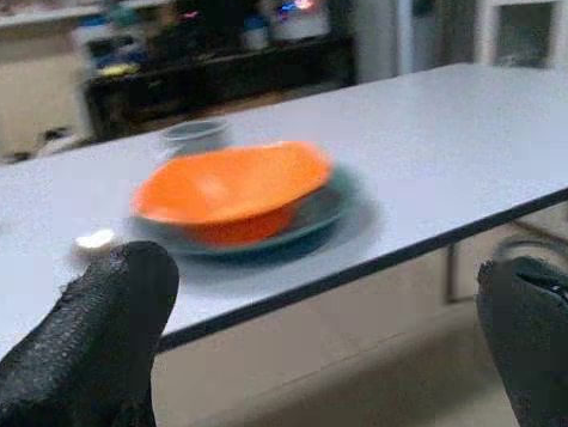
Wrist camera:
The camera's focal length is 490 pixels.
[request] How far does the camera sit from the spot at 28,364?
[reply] 6.0 centimetres.
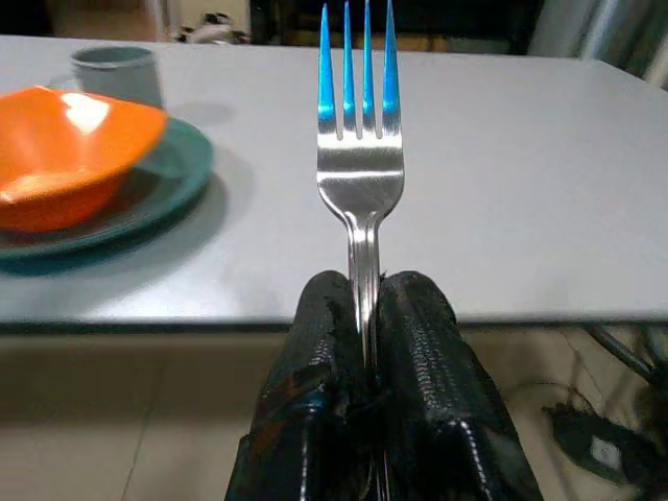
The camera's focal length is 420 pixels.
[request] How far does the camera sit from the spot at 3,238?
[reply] 26.5 centimetres.
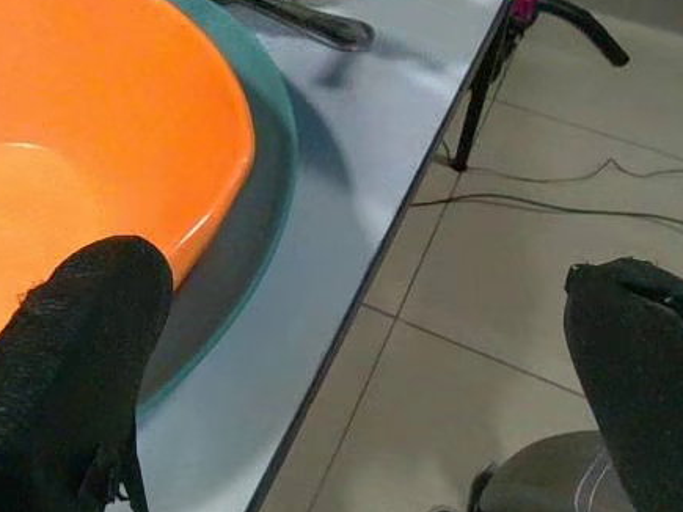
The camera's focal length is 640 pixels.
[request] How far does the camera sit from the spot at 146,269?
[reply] 8.8 centimetres.
